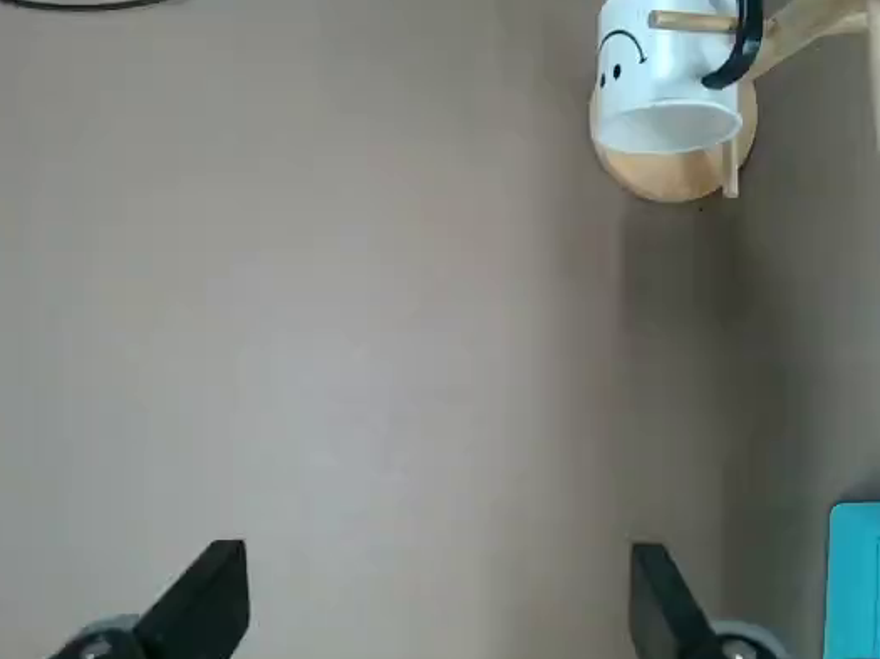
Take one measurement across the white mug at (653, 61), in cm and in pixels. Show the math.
Physical span: about 9.2 cm
Endpoints: (598, 59), (749, 66)
Apparent span = sqrt((749 - 598)^2 + (66 - 59)^2) = 151 px
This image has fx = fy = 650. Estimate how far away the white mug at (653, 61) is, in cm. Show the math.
Depth = focal length * physical span / apparent span = 650 * 9.2 / 151 = 39.6 cm
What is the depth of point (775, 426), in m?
0.629
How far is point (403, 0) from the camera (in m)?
0.576
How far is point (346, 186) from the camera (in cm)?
59.4
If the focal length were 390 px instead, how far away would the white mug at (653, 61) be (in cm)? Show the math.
Depth = focal length * physical span / apparent span = 390 * 9.2 / 151 = 23.8 cm
